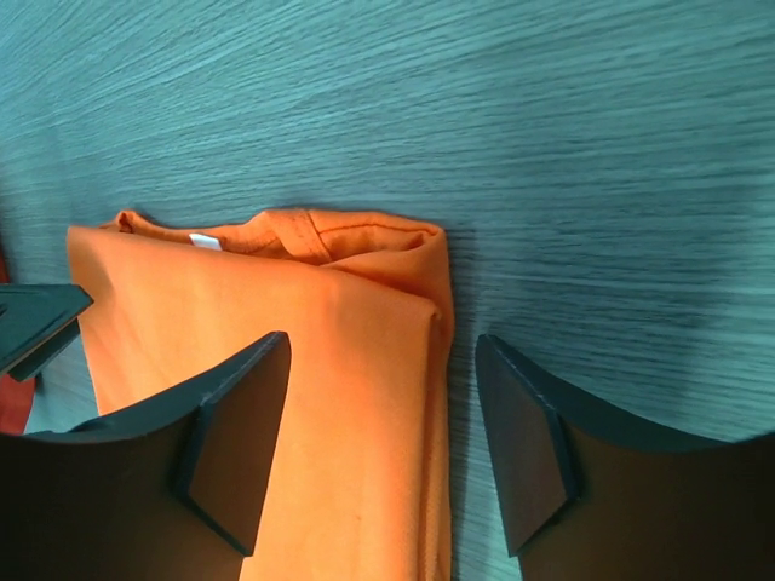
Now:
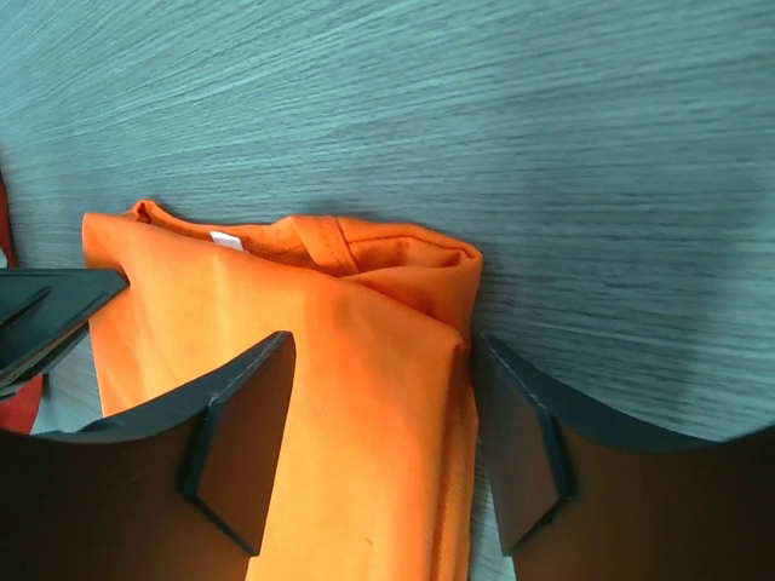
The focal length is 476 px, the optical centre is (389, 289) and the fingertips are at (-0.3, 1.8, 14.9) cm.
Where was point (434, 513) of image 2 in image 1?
[418, 485]
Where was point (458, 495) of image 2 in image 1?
[439, 463]
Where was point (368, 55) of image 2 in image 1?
[328, 24]
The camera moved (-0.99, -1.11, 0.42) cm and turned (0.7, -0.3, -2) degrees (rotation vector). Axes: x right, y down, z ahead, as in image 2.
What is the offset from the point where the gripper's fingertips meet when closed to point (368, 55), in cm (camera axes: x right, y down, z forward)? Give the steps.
In image 1: (328, 24)
Lens distortion: small
Corrected for the turn = (328, 24) rotated by (-0.7, 0.3, 2) degrees = (340, 30)
Parallax in x = 340 - 368 = -28 px
Pixels from centre = 340 - 389 = -49 px
Depth = (focal length × move right - pixels from centre × move ahead) / parallax = (476 × (-0.99) - (-49) × 0.42) / (-28) = (-471.24 - (-20.58)) / (-28) = -450.66 / (-28) = 16.1 cm
Right of the camera = (x - centre x) × depth / focal length = (368 - 389) × 16.1 / 476 = -0.7 cm
Down from the camera = (y - centre y) × depth / focal length = (55 - 289) × 16.1 / 476 = -7.9 cm
Offset = (right, down, depth) - fingertips = (-0.7, -7.9, 16.1) - (-0.3, 1.8, 14.9) = (-0.4, -9.7, 1.2) cm
Would the fingertips close on that exact spot? no
